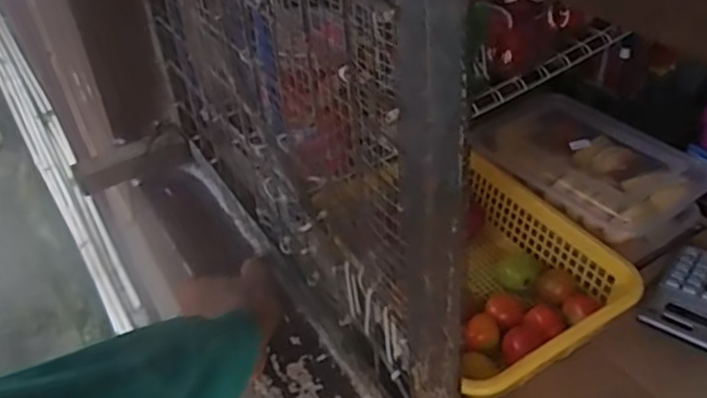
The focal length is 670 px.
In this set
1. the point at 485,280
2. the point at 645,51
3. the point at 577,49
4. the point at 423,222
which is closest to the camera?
the point at 423,222

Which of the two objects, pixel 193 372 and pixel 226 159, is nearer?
pixel 193 372

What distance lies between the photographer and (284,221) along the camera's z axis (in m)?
0.628

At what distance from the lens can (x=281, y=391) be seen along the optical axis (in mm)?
563

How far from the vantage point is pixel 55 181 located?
101.50 inches

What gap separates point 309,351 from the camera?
1.948 ft

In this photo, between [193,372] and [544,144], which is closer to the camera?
[193,372]

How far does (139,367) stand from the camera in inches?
17.97

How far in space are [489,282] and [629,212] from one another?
0.162m

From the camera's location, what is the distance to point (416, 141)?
32.1 cm

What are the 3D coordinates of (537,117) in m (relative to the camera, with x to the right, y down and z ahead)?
(0.231, -0.102, 0.826)

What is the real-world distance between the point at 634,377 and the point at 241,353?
351mm

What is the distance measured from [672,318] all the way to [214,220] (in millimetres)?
533

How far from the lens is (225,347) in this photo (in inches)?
19.83

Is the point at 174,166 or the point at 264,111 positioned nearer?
the point at 264,111

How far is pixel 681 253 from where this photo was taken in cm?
71.9

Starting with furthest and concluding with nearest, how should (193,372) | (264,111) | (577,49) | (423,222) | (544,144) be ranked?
1. (577,49)
2. (544,144)
3. (264,111)
4. (193,372)
5. (423,222)

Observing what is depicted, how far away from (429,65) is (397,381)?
29.6 cm

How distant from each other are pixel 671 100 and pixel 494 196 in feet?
2.344

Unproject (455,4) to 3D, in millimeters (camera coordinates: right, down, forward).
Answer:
(40, -77, 257)

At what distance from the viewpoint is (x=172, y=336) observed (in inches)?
19.18

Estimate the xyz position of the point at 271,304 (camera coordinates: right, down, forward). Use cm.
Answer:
(-7.3, 9.3, 60.4)

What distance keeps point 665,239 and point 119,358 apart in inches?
22.15
